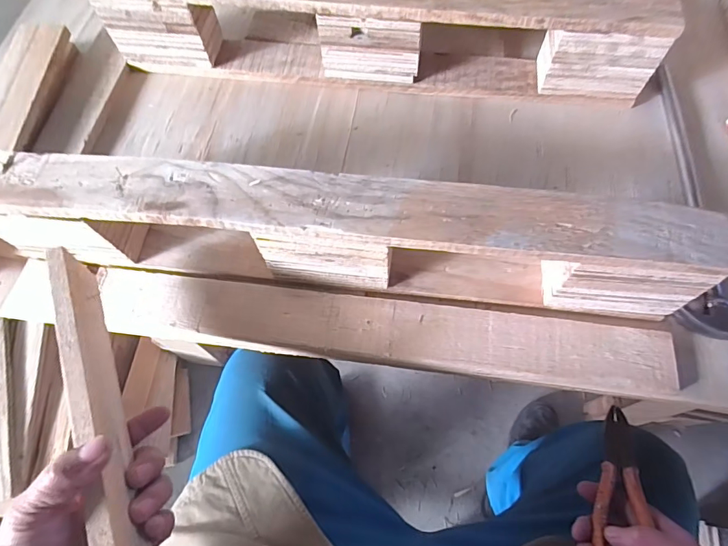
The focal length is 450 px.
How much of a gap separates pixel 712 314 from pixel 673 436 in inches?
28.52

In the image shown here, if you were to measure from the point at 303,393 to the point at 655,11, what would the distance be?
57.0 centimetres

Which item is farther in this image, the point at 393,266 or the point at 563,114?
the point at 563,114

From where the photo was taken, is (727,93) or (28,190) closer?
(28,190)

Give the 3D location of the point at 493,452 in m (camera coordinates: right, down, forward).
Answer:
(0.284, 0.395, 0.987)

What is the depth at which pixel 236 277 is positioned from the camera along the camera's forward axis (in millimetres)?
479

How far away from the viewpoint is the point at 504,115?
0.574 metres

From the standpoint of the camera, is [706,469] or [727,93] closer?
[727,93]

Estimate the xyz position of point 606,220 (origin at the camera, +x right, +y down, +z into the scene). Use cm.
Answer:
(19.7, -4.2, 36.2)

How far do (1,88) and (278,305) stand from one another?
18.32 inches

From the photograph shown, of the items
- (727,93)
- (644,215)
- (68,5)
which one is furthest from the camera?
(68,5)

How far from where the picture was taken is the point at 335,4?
1.645ft

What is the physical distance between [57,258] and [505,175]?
1.518 ft

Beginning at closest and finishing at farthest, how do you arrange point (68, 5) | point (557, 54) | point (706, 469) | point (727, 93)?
point (557, 54)
point (727, 93)
point (68, 5)
point (706, 469)

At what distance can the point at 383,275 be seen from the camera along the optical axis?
43.3 centimetres

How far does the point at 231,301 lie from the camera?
46.4 centimetres

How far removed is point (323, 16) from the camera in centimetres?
51.7

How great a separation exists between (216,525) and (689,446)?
1005 mm

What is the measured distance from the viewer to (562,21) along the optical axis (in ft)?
1.563

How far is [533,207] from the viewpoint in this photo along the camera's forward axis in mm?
373

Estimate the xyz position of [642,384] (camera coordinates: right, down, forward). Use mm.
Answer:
(258, 103, 411)

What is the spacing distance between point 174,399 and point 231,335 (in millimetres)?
678

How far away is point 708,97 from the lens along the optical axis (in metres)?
0.572
